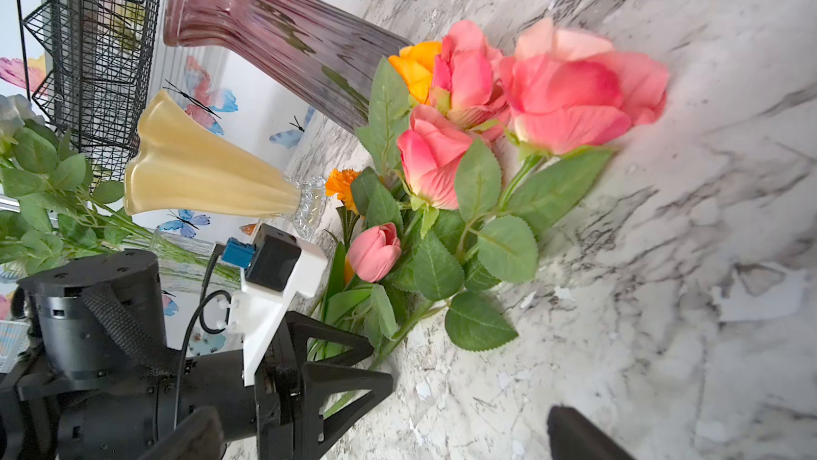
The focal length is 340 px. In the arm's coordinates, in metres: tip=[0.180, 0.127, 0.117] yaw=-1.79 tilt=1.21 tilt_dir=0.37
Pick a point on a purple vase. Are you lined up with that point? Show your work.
Purple vase: at (313, 47)
Where the gripper would land if it went straight down: (593, 424)
Gap right in the picture ≈ -0.114 m
Gap up in the picture ≈ 0.267 m
Picture right, in the arm's axes = (cos(yaw), sin(yaw)) = (cos(-1.79), sin(-1.79)) = (-0.217, -0.976)
Picture up, in the arm's axes = (-sin(yaw), cos(yaw)) = (0.976, -0.217)
Move = gap right × picture right + gap up × picture up = -0.114 × (-0.217, -0.976) + 0.267 × (0.976, -0.217) = (0.285, 0.053) m
Target = tip + move = (0.180, 0.127) + (0.285, 0.053) = (0.465, 0.180) m
Length of the move = √(0.285² + 0.053²) = 0.290 m
Lined up (within 0.02 m)? 0.290 ≥ 0.02, so no
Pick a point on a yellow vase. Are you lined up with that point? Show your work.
Yellow vase: at (191, 170)
Where the gripper would land if it went straight down: (593, 424)
Gap right in the picture ≈ -0.302 m
Gap up in the picture ≈ 0.231 m
Picture right, in the arm's axes = (cos(yaw), sin(yaw)) = (cos(-1.79), sin(-1.79)) = (-0.217, -0.976)
Picture up, in the arm's axes = (-sin(yaw), cos(yaw)) = (0.976, -0.217)
Move = gap right × picture right + gap up × picture up = -0.302 × (-0.217, -0.976) + 0.231 × (0.976, -0.217) = (0.291, 0.245) m
Target = tip + move = (0.180, 0.127) + (0.291, 0.245) = (0.471, 0.372) m
Length of the move = √(0.291² + 0.245²) = 0.380 m
Lined up (within 0.02 m)? 0.380 ≥ 0.02, so no
